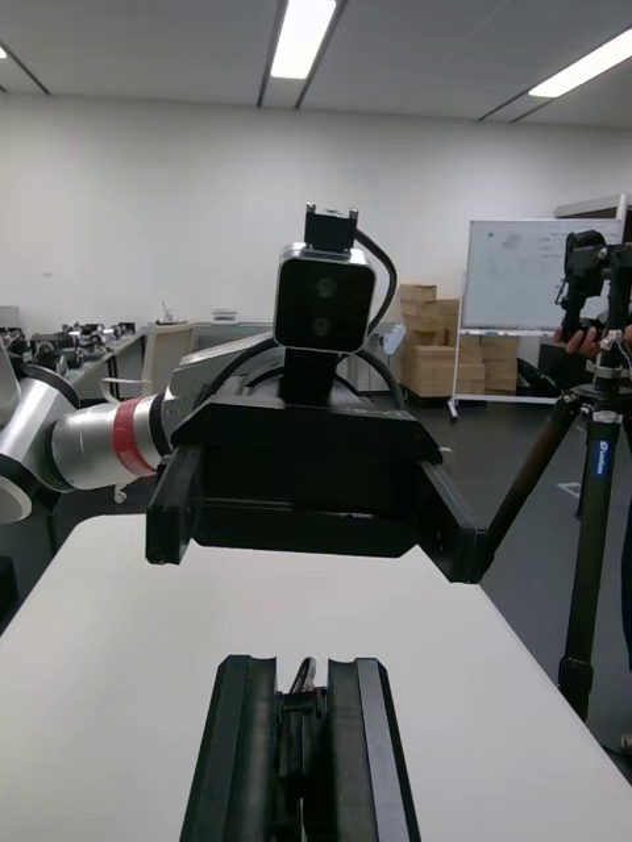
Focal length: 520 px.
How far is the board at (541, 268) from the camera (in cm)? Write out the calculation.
Physical span ≈ 94.2 cm
Edges: (541, 220), (541, 328)
Apparent span = 328 − 220 = 108 px
Distance = focal length × physical span ÷ apparent span = 520 × 94.2 ÷ 108 = 453.6 cm
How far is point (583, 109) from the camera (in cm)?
490.9
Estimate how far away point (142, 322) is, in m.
5.071
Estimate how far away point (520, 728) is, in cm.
58.3
